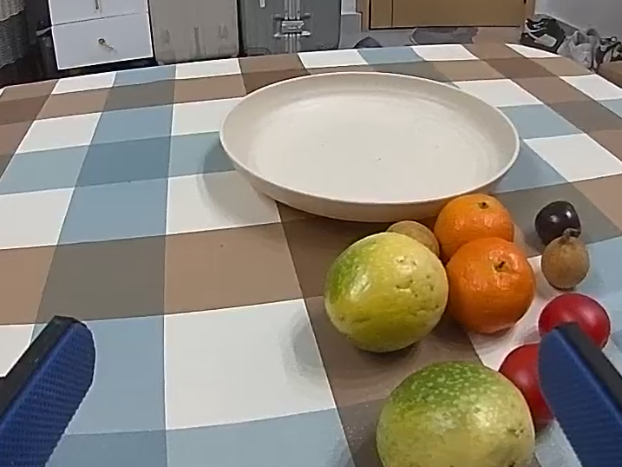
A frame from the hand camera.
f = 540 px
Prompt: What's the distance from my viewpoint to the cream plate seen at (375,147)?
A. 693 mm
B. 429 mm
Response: B. 429 mm

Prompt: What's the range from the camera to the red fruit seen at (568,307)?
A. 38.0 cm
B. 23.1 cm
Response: B. 23.1 cm

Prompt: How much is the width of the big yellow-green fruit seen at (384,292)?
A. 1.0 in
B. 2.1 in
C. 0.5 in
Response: B. 2.1 in

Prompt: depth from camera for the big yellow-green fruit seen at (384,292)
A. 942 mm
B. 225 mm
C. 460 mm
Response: B. 225 mm

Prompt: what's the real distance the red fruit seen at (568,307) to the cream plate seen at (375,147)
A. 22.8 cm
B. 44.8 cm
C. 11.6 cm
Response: A. 22.8 cm

